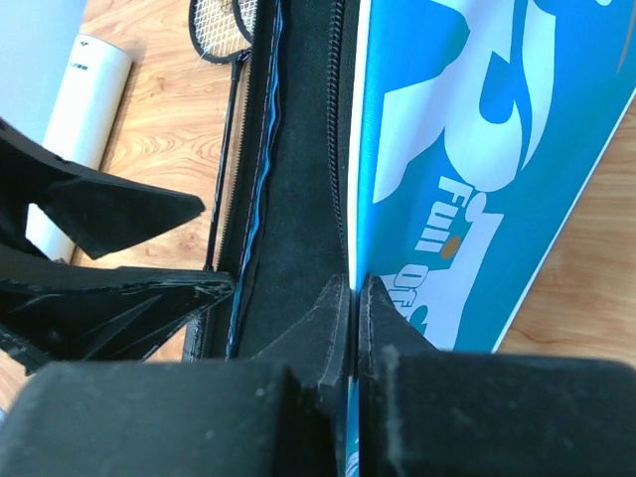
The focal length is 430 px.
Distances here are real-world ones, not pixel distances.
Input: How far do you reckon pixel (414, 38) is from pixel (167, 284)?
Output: 154 mm
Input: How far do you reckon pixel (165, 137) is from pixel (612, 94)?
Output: 458 mm
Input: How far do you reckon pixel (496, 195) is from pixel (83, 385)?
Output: 156 mm
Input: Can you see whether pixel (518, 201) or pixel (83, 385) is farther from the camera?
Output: Pixel (518, 201)
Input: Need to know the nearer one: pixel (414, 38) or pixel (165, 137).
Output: Pixel (414, 38)
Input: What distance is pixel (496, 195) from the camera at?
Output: 160 mm
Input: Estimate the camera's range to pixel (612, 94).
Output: 183 mm
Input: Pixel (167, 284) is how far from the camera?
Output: 207 mm
